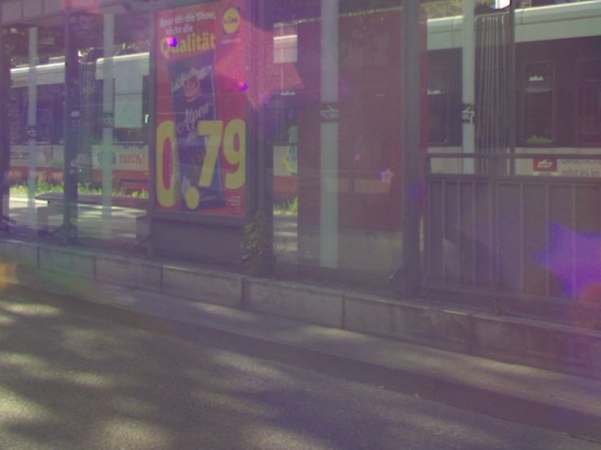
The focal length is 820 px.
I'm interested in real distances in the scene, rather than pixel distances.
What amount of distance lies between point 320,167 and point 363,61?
2.81 feet

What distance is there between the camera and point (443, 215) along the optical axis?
522cm

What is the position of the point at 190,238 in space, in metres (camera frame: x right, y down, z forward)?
(-0.91, 0.10, 6.91)

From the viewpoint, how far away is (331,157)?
5.87 metres

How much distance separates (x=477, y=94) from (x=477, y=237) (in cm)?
135

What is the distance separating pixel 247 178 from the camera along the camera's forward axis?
6283mm

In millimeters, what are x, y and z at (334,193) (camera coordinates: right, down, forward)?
(250, -226, 5852)

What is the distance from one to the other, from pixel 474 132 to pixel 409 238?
942mm

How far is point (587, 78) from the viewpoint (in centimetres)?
1356

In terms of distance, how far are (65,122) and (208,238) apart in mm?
2122

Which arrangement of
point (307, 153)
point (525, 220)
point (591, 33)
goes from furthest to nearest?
point (591, 33) > point (307, 153) > point (525, 220)

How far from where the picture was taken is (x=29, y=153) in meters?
8.60

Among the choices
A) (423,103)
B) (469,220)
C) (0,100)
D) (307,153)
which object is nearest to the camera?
(469,220)

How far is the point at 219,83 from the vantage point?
255 inches

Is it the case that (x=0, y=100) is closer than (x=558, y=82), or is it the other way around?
(x=0, y=100)

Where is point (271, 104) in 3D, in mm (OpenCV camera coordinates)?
(-226, -903, 6260)

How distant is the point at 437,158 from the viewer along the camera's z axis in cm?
518

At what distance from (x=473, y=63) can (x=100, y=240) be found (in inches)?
183

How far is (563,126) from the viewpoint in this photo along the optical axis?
11560 mm

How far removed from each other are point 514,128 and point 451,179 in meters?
1.49

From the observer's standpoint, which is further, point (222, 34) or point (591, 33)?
point (591, 33)

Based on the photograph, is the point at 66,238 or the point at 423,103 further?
the point at 66,238

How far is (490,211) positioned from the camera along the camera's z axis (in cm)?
493
